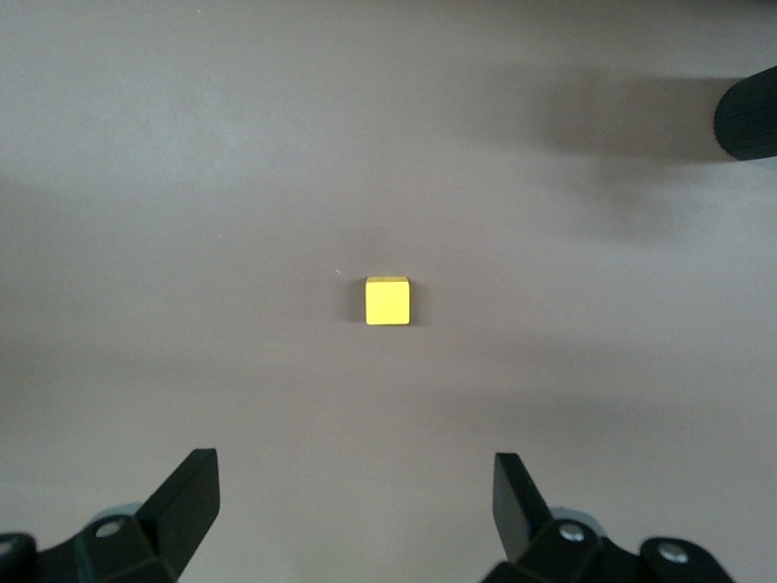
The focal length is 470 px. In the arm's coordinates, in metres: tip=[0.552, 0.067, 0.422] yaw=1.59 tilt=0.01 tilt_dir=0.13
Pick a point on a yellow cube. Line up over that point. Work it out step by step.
Yellow cube: at (386, 294)
Where the gripper would land: (378, 303)
Error right in the image: about 0.009 m
Error up in the image: about 0.010 m
Image right, in the arm's axes = (cos(yaw), sin(yaw)) = (cos(1.59), sin(1.59)) = (-0.019, 1.000)
Image up, in the arm's axes = (-sin(yaw), cos(yaw)) = (-1.000, -0.019)
Move = error right * image right + error up * image up = 0.009 * (-0.019, 1.000) + 0.010 * (-1.000, -0.019) = (-0.010, 0.009) m
Goal = tip + move = (0.552, 0.067) + (-0.010, 0.009) = (0.542, 0.076) m
Length of the move = sqrt((-0.010)^2 + 0.009^2) = 0.013 m
Lined up to begin with (within 0.02 m)? 0.013 < 0.02, so yes
